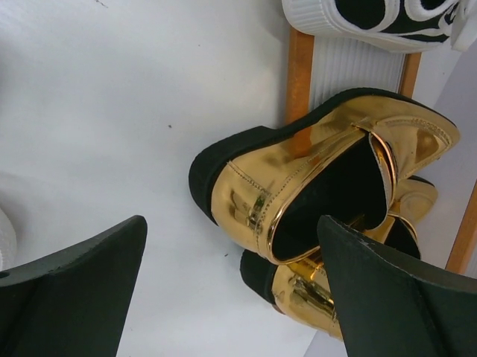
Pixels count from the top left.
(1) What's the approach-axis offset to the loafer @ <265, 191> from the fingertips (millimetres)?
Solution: 36 mm in the pointing direction.
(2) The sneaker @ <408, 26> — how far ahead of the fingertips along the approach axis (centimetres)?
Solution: Roughly 12.8 cm.
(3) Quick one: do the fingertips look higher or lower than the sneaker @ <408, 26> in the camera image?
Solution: The fingertips are lower in the camera image.
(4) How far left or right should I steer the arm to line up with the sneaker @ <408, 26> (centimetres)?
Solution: Roughly 12.0 cm to the right for the sneaker @ <408, 26>.
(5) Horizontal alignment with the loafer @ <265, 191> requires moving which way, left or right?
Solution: Right!
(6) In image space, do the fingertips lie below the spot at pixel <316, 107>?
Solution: Yes.
